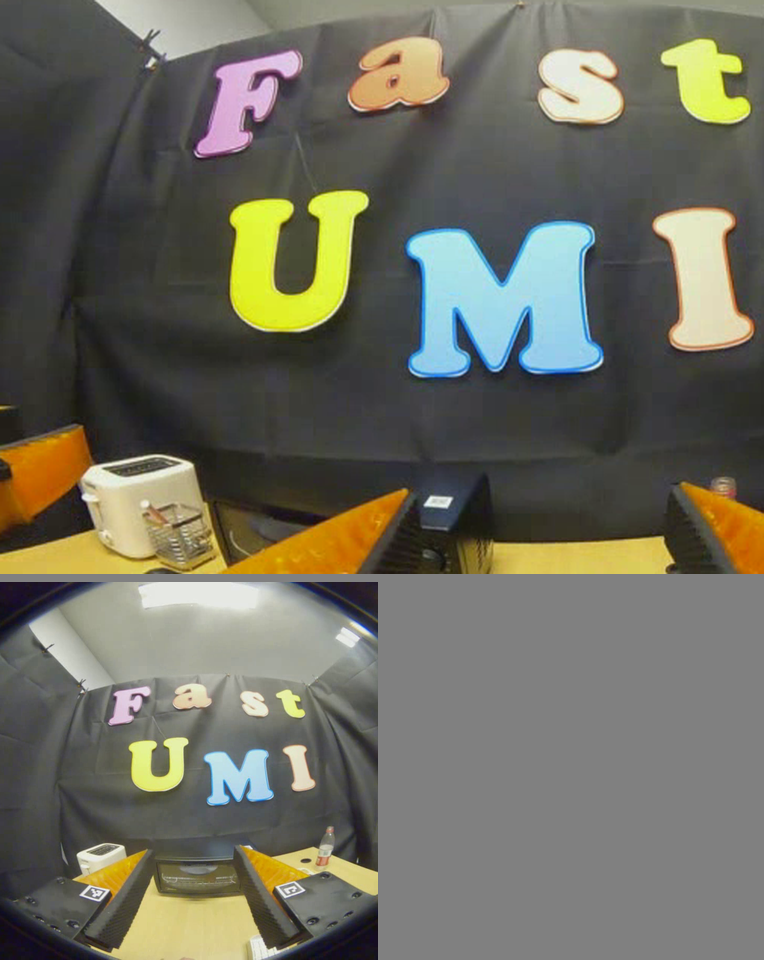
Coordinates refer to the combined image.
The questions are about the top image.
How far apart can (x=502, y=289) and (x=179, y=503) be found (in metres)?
0.697

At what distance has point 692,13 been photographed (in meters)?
0.958

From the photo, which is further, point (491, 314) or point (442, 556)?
point (491, 314)

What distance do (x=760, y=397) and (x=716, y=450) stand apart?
0.456ft

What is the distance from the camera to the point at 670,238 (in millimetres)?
784

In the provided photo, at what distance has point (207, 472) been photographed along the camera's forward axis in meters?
0.894

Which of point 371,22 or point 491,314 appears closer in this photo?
point 491,314

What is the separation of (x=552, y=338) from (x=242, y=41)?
121.1 cm

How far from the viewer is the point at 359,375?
86.8 cm

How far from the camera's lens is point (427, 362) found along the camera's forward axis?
0.840 meters

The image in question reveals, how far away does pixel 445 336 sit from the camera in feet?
2.771

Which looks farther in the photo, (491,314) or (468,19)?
(468,19)

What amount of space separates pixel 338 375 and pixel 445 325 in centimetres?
22.2

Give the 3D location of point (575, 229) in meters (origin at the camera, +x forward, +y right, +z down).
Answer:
(0.838, 0.351, -0.123)

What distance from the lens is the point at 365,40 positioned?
1.149m

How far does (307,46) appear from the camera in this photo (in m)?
1.167

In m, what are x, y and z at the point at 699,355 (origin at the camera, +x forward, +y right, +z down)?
(0.705, 0.541, 0.138)
